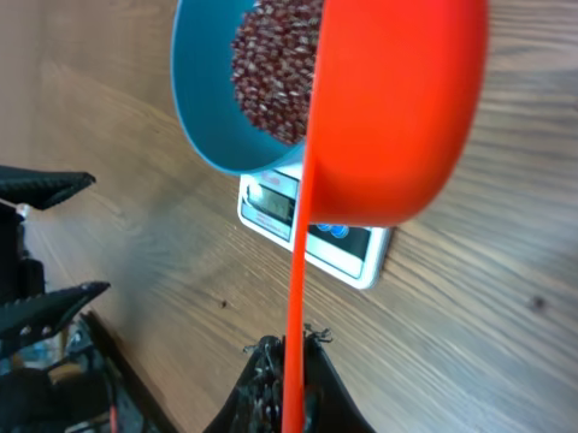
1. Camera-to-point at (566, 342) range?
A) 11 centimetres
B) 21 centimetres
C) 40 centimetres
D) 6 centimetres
B
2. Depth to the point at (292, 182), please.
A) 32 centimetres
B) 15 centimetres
A
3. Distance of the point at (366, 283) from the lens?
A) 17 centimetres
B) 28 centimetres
B
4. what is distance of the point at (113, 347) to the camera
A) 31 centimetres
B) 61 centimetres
B
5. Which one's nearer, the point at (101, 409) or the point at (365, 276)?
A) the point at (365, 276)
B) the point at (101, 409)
A
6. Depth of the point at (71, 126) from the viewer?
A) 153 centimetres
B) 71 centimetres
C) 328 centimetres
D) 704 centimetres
B
